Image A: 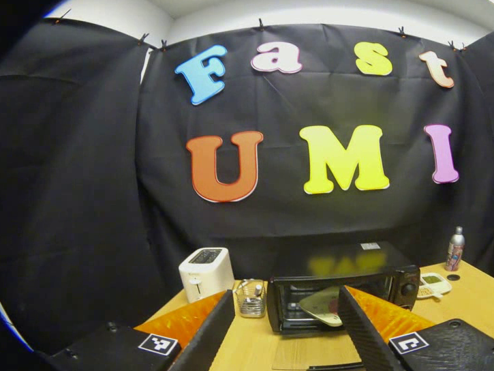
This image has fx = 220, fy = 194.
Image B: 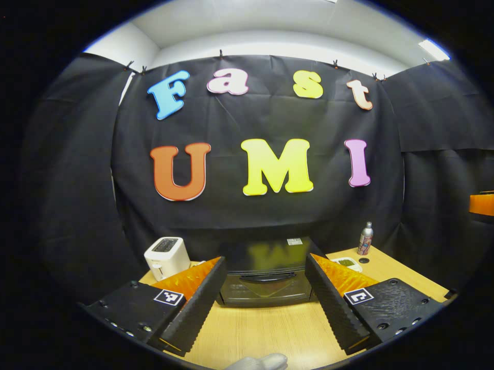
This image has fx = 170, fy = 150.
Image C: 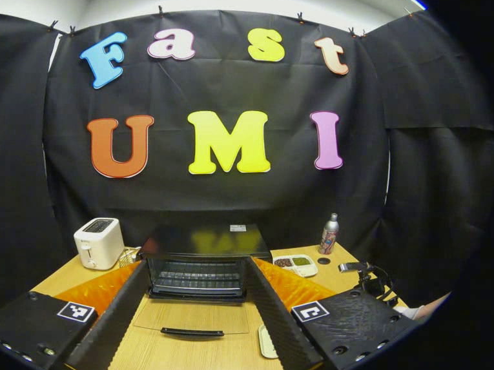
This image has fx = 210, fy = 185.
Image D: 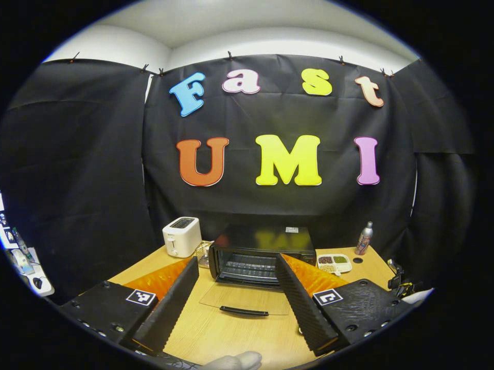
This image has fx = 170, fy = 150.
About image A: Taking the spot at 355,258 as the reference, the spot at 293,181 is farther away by 34.3 centimeters.
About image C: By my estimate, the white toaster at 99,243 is 48.6 centimeters from the camera.
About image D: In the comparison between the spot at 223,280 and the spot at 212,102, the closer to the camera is the spot at 223,280.
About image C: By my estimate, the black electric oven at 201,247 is 46.7 centimeters from the camera.
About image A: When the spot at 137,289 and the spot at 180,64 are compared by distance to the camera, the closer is the spot at 137,289.
